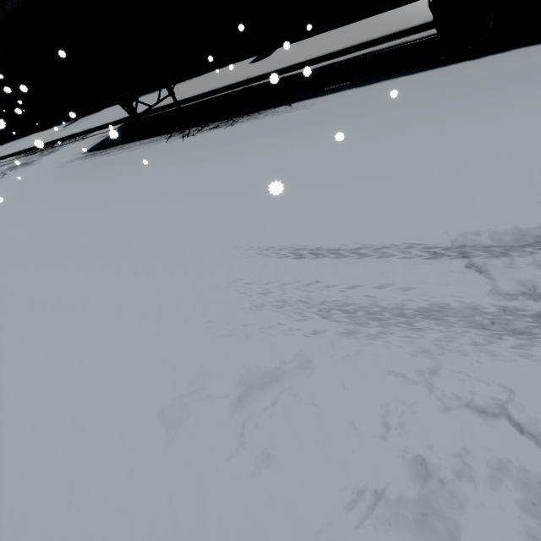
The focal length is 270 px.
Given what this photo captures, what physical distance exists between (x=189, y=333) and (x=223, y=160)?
4.16m

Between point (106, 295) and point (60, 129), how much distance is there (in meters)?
19.3

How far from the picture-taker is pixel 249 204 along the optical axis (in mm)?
4062

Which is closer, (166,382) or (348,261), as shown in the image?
(166,382)

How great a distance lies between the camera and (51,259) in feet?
16.1

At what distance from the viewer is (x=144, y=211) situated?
5.07m

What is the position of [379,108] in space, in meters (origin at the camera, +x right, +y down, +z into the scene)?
(2.02, -3.01, 5.03)

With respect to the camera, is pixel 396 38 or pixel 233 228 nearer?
pixel 233 228

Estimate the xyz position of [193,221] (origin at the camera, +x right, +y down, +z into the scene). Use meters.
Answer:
(-1.21, -0.76, 4.23)

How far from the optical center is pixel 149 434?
2.12 meters

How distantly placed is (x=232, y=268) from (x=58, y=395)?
213cm

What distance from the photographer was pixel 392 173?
11.5ft

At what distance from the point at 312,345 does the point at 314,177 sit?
8.90ft

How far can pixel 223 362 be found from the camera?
2359mm

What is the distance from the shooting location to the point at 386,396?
1809mm

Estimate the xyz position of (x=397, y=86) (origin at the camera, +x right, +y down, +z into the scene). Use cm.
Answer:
(258, -373, 548)

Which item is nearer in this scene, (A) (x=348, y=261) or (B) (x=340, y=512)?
(B) (x=340, y=512)

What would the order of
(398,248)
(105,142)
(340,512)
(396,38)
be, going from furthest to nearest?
1. (105,142)
2. (396,38)
3. (398,248)
4. (340,512)

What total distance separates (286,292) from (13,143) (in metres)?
27.6

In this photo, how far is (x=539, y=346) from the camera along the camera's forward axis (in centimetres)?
174

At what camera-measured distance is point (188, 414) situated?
2139 millimetres

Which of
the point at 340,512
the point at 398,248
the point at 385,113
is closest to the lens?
the point at 340,512

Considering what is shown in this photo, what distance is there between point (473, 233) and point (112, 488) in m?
3.59
